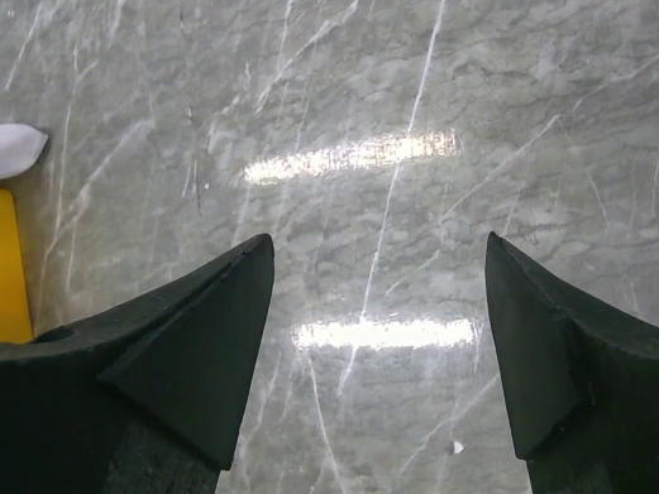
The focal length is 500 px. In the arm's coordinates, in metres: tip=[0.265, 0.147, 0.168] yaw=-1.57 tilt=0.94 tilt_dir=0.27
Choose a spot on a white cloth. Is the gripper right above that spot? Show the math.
White cloth: pixel (12, 147)
Going straight down, the gripper lands at: (480, 222)
Error right in the image ~ -0.373 m
Error up in the image ~ 0.054 m
Image right, in the arm's axes = (cos(yaw), sin(yaw)) = (cos(-1.57), sin(-1.57)) = (0.001, -1.000)
Image up, in the arm's axes = (-sin(yaw), cos(yaw)) = (1.000, 0.001)
Move = error right * image right + error up * image up = -0.373 * (0.001, -1.000) + 0.054 * (1.000, 0.001) = (0.054, 0.373) m
Goal = tip + move = (0.265, 0.147) + (0.054, 0.373) = (0.319, 0.520) m
Length of the move = sqrt(0.054**2 + 0.373**2) = 0.377 m
Lined up (within 0.02 m)? 0.377 >= 0.02, so no
